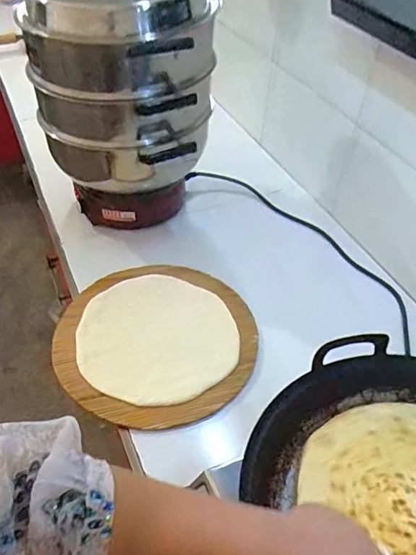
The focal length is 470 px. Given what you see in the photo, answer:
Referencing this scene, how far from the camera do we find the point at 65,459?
334 millimetres

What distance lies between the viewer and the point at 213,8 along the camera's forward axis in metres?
0.882

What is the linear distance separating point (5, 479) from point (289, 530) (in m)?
0.224

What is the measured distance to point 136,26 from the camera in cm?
80.5

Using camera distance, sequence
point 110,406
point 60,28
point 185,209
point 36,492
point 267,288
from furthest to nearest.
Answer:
point 267,288, point 185,209, point 60,28, point 110,406, point 36,492

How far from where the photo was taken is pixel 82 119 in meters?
0.868

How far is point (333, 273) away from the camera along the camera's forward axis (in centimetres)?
129.9

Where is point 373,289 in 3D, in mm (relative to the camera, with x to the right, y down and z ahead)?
(420, 51, 1291)

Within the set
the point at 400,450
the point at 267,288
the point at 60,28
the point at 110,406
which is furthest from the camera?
the point at 267,288

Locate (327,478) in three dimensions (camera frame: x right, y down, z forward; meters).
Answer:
(0.128, 0.227, 0.505)

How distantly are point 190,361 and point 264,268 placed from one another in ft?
1.961

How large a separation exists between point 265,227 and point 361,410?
2.432ft

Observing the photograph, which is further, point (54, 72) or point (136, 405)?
point (54, 72)

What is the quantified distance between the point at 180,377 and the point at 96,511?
0.439 metres

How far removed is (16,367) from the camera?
198.5 cm

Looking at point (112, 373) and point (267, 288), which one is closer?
point (112, 373)

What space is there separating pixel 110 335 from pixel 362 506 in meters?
0.500

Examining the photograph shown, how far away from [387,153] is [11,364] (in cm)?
169.8

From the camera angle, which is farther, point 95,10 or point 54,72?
point 54,72

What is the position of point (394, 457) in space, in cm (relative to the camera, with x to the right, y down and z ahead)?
(20.6, 21.0, 53.1)

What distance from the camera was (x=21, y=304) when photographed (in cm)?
200.9

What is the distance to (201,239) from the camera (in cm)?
127.2

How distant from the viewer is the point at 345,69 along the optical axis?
3.315ft
